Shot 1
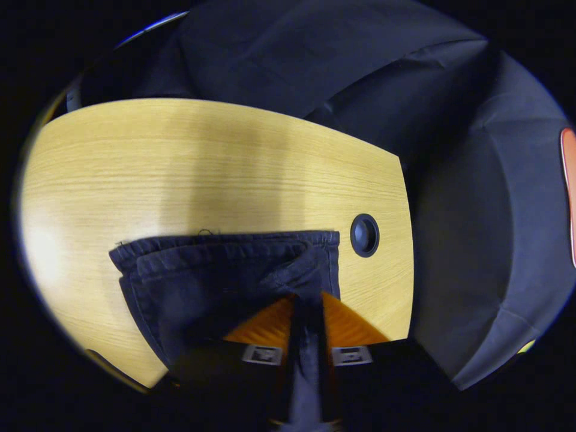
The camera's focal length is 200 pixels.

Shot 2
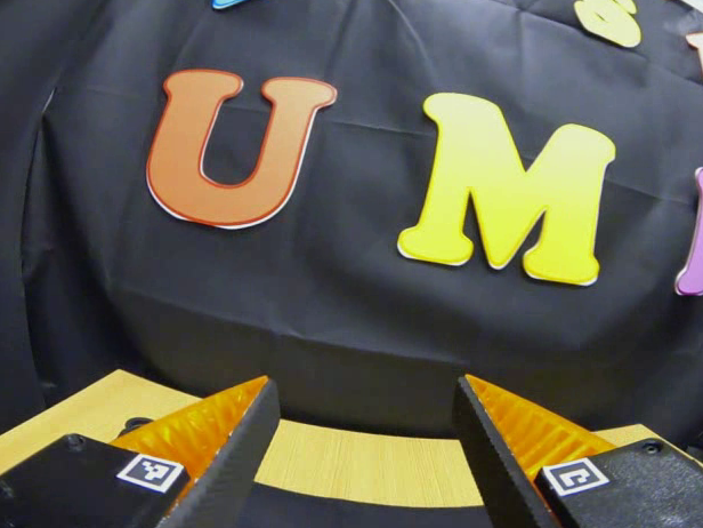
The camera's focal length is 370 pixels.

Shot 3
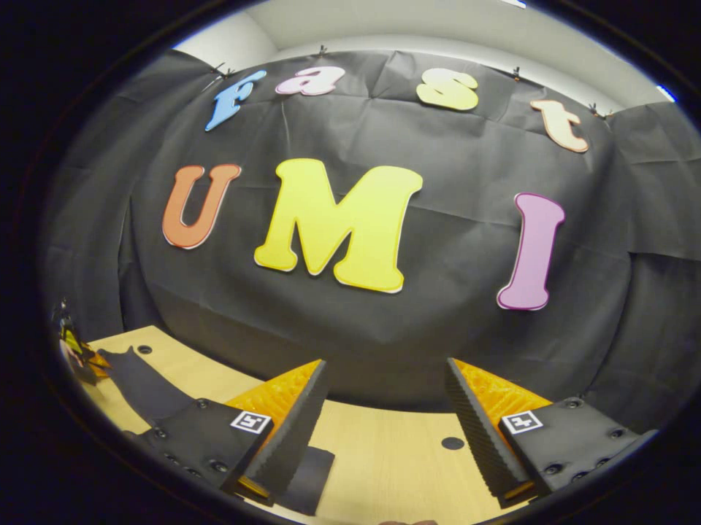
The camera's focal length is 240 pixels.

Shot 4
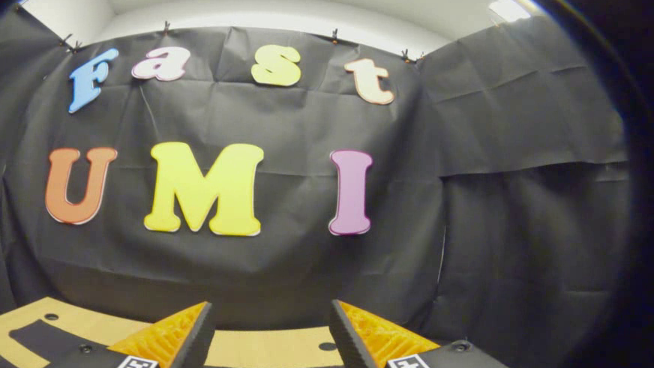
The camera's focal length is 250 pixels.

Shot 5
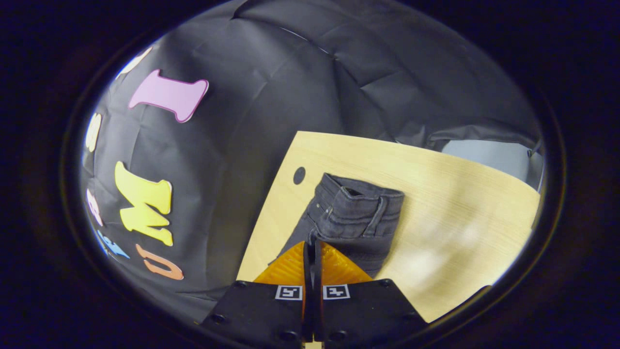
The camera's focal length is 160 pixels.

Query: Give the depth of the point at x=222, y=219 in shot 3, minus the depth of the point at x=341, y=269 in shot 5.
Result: 44 centimetres
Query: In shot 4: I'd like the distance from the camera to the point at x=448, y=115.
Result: approximately 84 centimetres
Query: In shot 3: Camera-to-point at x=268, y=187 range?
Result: approximately 51 centimetres
